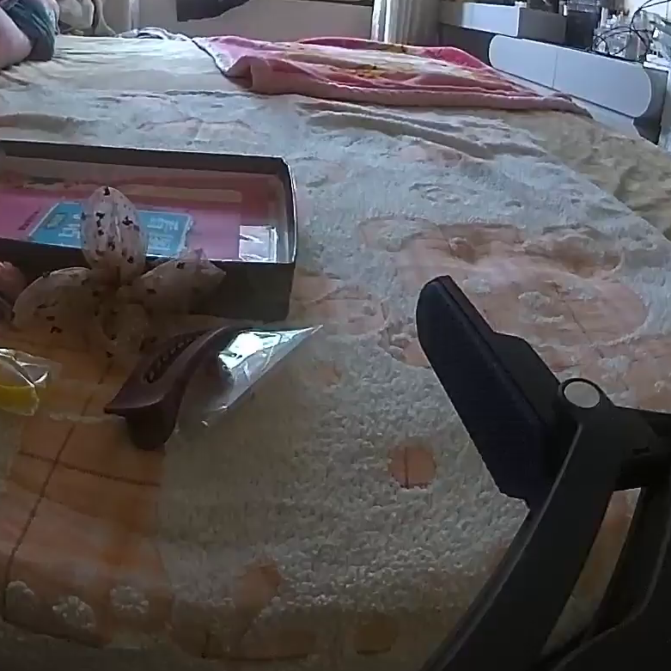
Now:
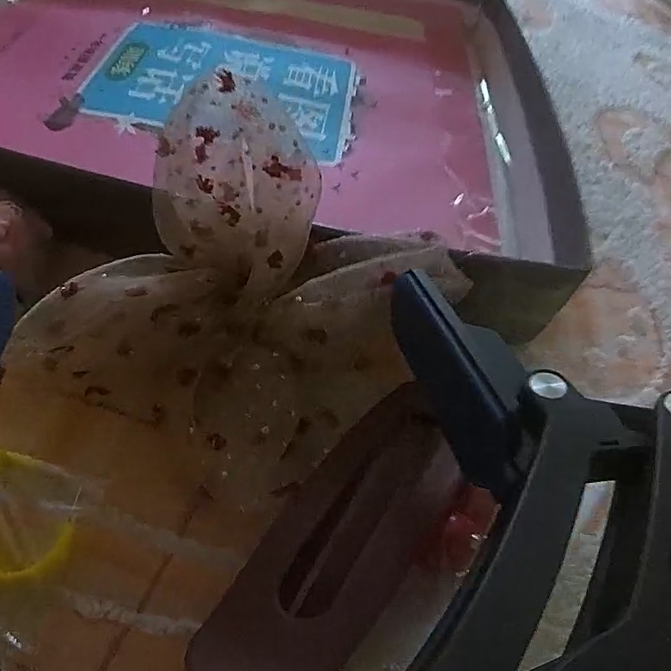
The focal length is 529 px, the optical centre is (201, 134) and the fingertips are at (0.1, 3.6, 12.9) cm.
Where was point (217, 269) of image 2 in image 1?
[107, 268]
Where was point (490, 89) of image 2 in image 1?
[277, 221]
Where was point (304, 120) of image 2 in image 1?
[158, 242]
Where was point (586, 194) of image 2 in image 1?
[339, 261]
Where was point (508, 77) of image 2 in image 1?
[285, 209]
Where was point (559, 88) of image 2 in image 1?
[334, 214]
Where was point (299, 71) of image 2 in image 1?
[156, 221]
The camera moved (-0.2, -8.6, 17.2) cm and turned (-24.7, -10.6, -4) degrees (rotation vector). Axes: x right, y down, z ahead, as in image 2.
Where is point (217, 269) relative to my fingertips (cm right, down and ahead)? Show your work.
Match in image 1: (107, 268)
Lens distortion: small
Without the rotation = (107, 268) rotated by (24.7, 10.6, 4) degrees = (207, 32)
Disparity in y = 32 - 269 = -237 px
Pixels from centre = 32 - 134 = -102 px
Depth = (focal length × move down - pixels from centre × move ahead) / disparity = (529 × (-8.6) - (-102) × 17.2) / (-237) = (-4549.4 - (-1754.4)) / (-237) = -2795 / (-237) = 11.8 cm
Right of the camera = (x - centre x) × depth / focal length = (217 - 201) × 11.8 / 529 = 0.4 cm
Down from the camera = (y - centre y) × depth / focal length = (269 - 134) × 11.8 / 529 = 3.0 cm
Offset = (right, down, depth) - fingertips = (0.4, 3.0, 11.8) - (0.1, 3.6, 12.9) = (0.3, -0.6, -1.1) cm
Would closing now pinch that exact spot? yes
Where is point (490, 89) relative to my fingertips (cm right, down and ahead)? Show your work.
Match in image 1: (277, 221)
Lens distortion: too large to triangulate
Estimated depth ≈ 24.9 cm
Right of the camera ≈ 15.2 cm
Down from the camera ≈ -2.4 cm
Offset = (right, down, depth) - fingertips = (15.2, -2.4, 24.9) - (0.1, 3.6, 12.9) = (15.1, -6.0, 12.0) cm
Would closing now pinch that exact spot? no
